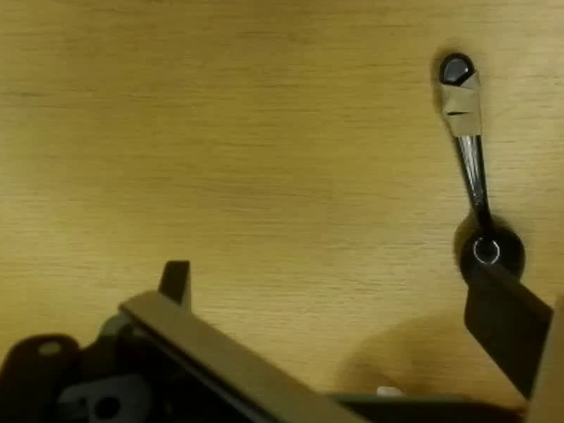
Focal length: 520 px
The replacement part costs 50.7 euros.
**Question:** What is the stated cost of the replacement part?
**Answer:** The replacement part costs 50.7 euros.

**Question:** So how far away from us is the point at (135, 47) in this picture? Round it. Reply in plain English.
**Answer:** The distance between the lens and the point at (135, 47) is 28 centimeters.

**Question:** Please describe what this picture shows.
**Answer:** The picture shows a black spoon-like utensil with tan tape around its handle lying on a light wooden surface, with parts of a dark gripper visible along the lower edge.

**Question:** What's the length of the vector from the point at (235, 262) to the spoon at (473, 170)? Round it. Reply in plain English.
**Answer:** The estimated distance from the spoon at (473, 170) to the point at (235, 262) is 15 centimeters.

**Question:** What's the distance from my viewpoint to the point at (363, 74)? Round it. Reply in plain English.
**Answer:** The distance between the lens and the point at (363, 74) is 28 centimeters.

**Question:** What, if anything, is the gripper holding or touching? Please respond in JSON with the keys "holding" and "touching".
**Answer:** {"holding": null, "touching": "unclear; the right finger overlaps the round end of a black utensil in view"}

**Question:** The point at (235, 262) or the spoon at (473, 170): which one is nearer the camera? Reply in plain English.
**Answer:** Between the point at (235, 262) and the spoon at (473, 170), the lens is nearest to the spoon at (473, 170).

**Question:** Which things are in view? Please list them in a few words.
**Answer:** Black spoon-like utensil, tan tape, wooden surface, gripper

